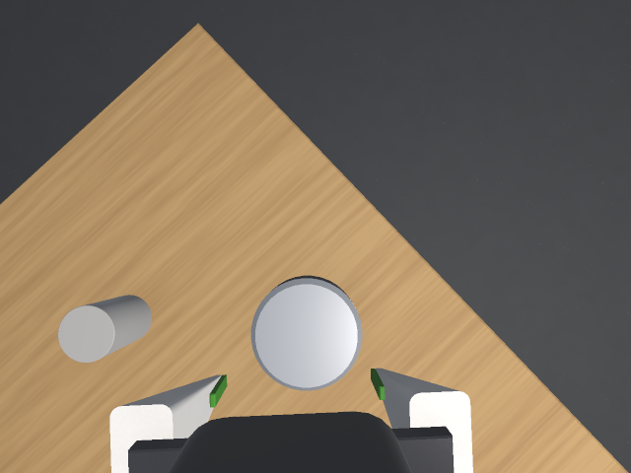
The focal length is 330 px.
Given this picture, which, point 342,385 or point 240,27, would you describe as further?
point 240,27

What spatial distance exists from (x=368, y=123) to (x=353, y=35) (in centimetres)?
26.9

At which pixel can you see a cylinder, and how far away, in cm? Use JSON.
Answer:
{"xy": [104, 327], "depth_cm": 23.2}

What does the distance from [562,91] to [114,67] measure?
1331 mm

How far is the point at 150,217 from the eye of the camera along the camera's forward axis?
0.288 metres

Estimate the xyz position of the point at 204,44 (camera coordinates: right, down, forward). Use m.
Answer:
(-0.098, -0.169, 0.293)

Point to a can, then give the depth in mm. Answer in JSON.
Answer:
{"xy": [307, 333], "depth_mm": 249}

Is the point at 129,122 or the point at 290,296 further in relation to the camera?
the point at 129,122

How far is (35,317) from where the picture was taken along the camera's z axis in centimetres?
28.5

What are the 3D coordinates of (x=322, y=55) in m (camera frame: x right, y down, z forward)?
(0.022, -0.539, 0.989)

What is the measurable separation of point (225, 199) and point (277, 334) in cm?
12.3

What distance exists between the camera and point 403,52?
38.91 inches

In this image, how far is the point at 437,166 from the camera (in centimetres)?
97.6

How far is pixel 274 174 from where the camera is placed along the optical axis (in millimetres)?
289

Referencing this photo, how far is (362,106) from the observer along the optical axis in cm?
98.3

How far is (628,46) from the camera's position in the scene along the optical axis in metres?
0.986

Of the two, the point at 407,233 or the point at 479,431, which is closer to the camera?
the point at 479,431

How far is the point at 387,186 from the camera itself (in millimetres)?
974

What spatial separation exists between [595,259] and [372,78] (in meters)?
0.839
